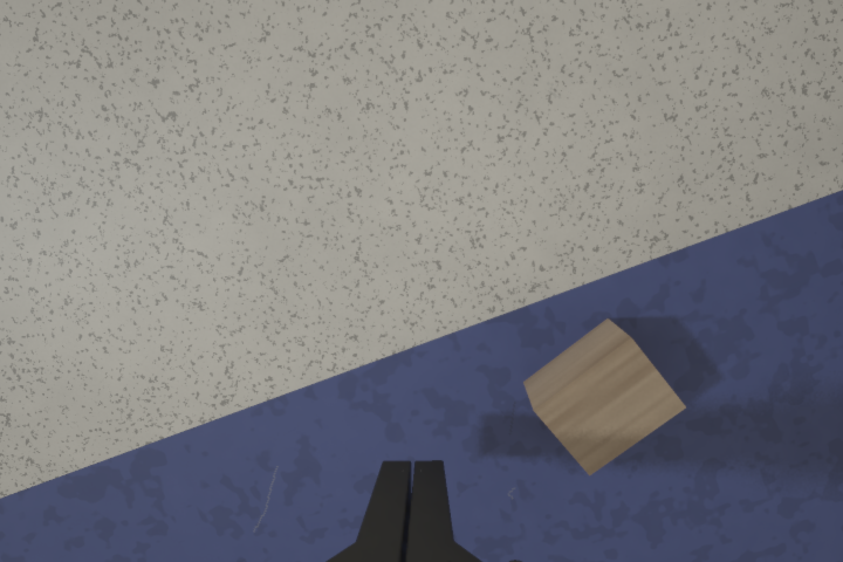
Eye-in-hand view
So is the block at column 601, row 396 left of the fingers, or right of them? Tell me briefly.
Right, judging by the image.
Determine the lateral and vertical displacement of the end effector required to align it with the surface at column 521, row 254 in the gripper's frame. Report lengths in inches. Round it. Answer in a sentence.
Move the gripper 1 in to the right and 2 in up.
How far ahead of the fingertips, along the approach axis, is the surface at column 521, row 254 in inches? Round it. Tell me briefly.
1 in along the approach axis.
